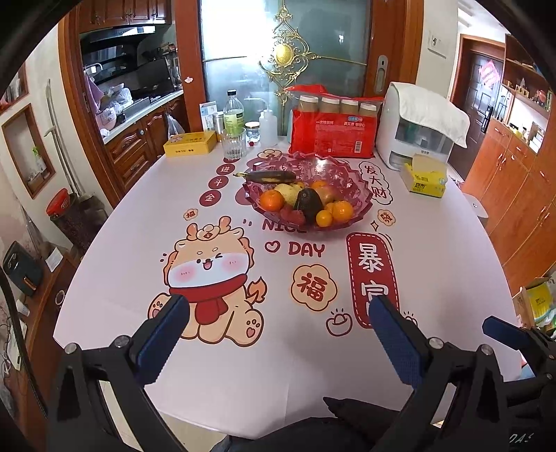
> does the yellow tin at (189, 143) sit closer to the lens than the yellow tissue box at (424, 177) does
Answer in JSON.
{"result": false}
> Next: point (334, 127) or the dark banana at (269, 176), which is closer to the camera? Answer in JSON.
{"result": "dark banana at (269, 176)"}
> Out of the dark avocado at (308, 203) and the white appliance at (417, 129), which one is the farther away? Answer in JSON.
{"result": "white appliance"}
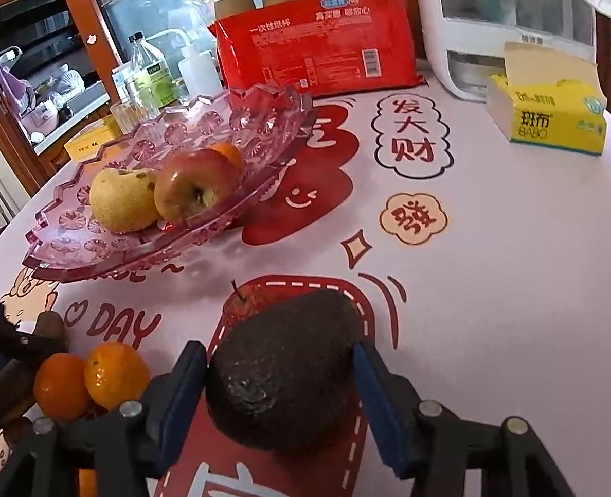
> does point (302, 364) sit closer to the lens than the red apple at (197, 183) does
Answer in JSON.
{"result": true}
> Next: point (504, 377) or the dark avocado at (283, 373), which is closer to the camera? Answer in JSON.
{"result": "dark avocado at (283, 373)"}
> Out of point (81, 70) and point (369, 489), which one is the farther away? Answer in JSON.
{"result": "point (81, 70)"}
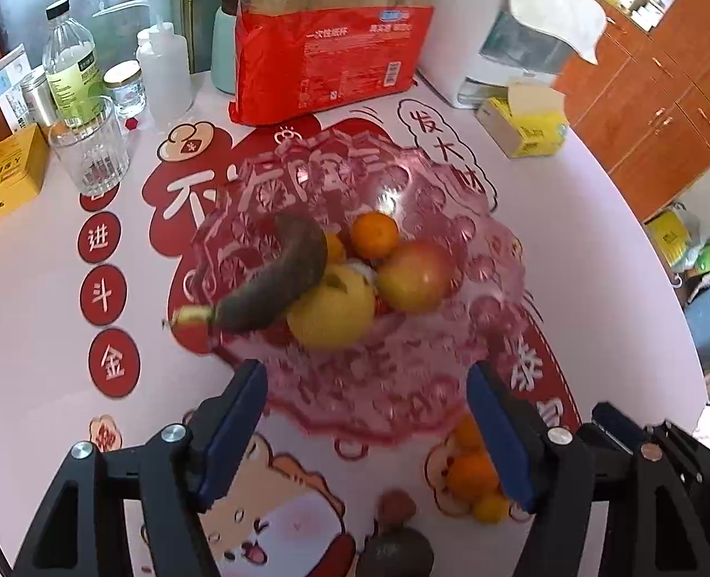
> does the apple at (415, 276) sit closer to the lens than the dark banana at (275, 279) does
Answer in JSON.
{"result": false}
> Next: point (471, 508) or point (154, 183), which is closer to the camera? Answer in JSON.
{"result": "point (471, 508)"}
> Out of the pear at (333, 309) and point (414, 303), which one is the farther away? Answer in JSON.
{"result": "point (414, 303)"}
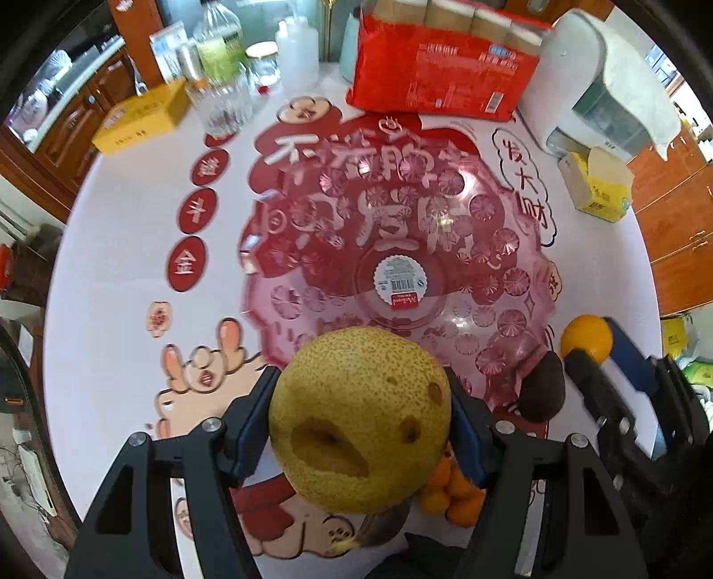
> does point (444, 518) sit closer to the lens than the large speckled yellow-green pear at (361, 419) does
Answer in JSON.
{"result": false}
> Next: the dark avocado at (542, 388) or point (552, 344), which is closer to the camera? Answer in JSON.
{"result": "dark avocado at (542, 388)"}
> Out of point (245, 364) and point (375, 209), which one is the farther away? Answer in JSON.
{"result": "point (375, 209)"}
